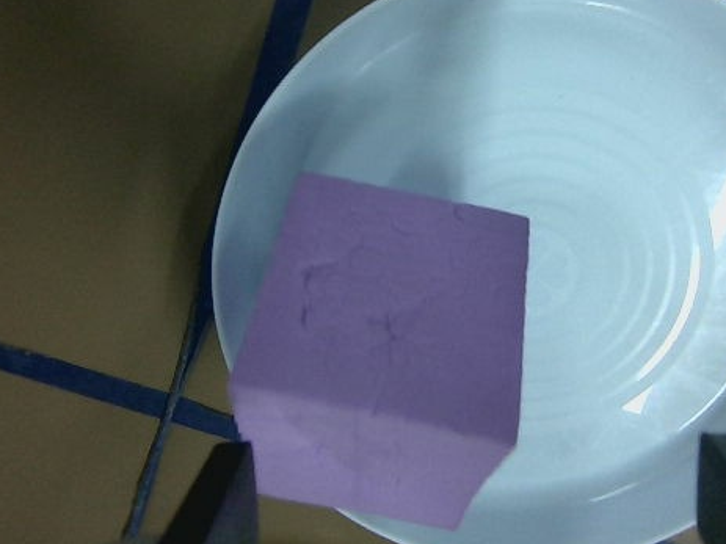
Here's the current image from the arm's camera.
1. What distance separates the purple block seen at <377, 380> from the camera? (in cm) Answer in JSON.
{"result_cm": 15.5}
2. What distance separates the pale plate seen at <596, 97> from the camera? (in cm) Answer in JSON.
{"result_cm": 22.2}
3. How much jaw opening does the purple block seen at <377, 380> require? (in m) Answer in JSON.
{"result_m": 0.060}
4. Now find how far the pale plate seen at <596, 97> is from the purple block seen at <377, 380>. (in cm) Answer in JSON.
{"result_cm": 11.5}
